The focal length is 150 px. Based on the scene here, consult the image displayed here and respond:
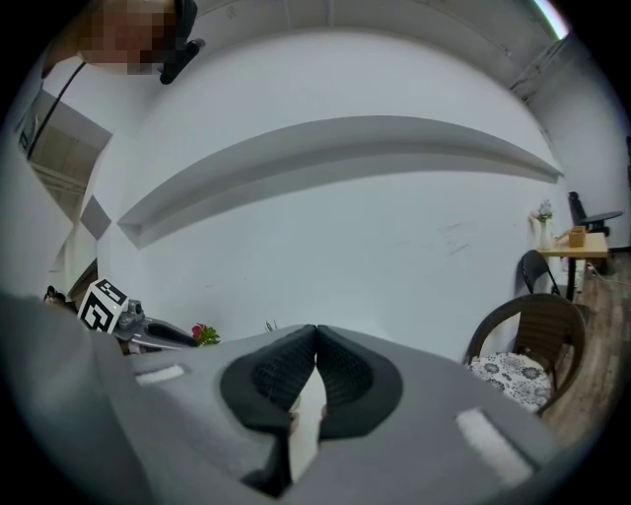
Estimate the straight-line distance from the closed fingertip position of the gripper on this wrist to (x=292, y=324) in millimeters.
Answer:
480

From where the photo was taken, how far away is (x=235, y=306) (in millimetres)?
538

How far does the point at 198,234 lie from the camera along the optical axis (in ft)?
1.852

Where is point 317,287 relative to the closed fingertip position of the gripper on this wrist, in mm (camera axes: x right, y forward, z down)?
(13, 423, 76)

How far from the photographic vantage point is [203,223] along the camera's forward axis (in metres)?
0.566

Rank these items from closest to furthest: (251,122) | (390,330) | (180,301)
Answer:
(251,122) < (390,330) < (180,301)

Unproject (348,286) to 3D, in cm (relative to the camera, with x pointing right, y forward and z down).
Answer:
(11.6, 52.5, 12.6)

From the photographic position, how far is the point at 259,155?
0.498 m

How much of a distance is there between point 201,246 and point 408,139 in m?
1.046

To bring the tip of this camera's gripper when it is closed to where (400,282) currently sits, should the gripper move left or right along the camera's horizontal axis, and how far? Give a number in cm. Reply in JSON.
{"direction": "right", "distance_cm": 32.8}

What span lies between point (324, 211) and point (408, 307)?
19.50 inches

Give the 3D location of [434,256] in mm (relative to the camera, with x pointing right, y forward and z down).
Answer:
(482, 517, 21)

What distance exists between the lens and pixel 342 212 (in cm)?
54.1

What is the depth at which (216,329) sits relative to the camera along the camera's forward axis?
53.4 cm

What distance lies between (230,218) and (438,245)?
87.1cm

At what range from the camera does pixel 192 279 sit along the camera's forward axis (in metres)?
0.555

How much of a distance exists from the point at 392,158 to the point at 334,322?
72.0cm

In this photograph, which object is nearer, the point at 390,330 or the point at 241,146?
the point at 241,146

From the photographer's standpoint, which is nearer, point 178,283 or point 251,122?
point 251,122

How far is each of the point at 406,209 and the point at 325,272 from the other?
40.8 centimetres

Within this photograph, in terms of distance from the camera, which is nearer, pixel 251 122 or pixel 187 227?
pixel 251 122

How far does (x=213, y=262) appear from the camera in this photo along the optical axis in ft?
1.814

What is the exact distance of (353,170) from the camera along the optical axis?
55.0 centimetres

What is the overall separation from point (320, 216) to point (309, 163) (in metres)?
0.237

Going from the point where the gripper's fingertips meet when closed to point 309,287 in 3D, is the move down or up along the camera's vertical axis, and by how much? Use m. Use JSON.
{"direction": "down", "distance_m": 0.077}

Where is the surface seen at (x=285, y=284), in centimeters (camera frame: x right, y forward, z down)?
(-11.4, 53.4, 12.1)

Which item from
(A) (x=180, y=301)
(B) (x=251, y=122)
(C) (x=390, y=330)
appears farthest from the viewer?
(A) (x=180, y=301)
